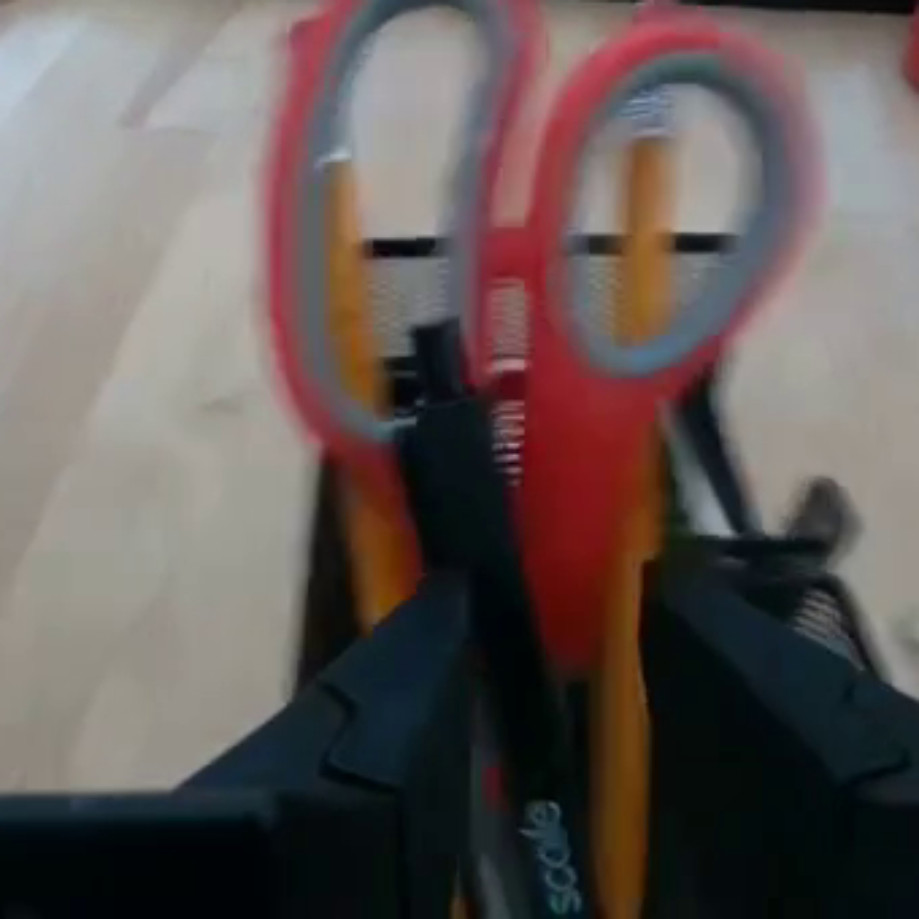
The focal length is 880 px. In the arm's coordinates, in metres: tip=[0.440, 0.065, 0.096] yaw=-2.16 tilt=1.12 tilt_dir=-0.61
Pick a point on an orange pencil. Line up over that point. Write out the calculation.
Orange pencil: pixel (366, 487)
Spot straight below the gripper: (547, 594)
Offset right in the image ≈ -0.022 m
Offset up in the image ≈ 0.006 m
Image right, in the arm's axes = (cos(yaw), sin(yaw)) = (cos(-2.16), sin(-2.16)) = (-0.556, -0.831)
Image up, in the arm's axes = (-sin(yaw), cos(yaw)) = (0.831, -0.556)
Move = offset right * image right + offset up * image up = -0.022 * (-0.556, -0.831) + 0.006 * (0.831, -0.556) = (0.017, 0.015) m
Goal = tip + move = (0.440, 0.065) + (0.017, 0.015) = (0.457, 0.080) m
Length of the move = sqrt(0.017^2 + 0.015^2) = 0.023 m
Already lined up (within 0.02 m)? 0.023 >= 0.02, so no
